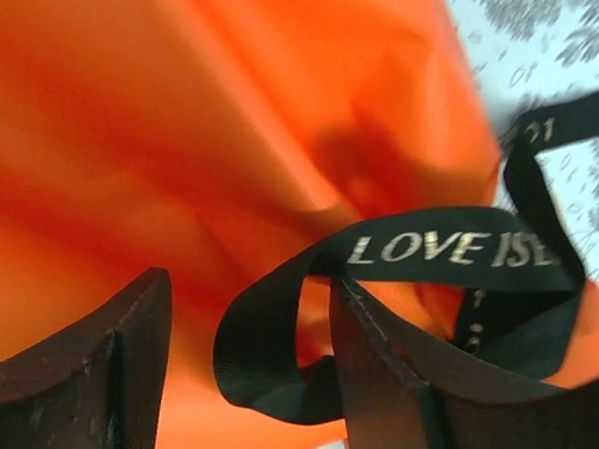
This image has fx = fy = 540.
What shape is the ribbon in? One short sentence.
It is a long, flat strip that curls into loops.

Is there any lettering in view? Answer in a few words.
Yes, there is.

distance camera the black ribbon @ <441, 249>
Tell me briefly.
The camera is 14.8 cm from the black ribbon @ <441, 249>.

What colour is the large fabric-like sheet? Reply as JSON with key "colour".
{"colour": "orange"}

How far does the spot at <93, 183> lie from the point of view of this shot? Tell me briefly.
The spot at <93, 183> sits about 15.1 cm away.

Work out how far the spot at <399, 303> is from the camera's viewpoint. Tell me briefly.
The camera is 16.9 cm from the spot at <399, 303>.

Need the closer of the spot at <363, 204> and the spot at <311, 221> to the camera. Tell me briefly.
That would be the spot at <311, 221>.

